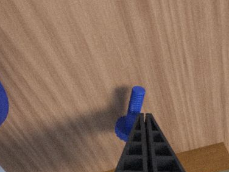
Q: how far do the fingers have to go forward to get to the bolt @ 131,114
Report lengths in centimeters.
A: Roughly 0.5 cm
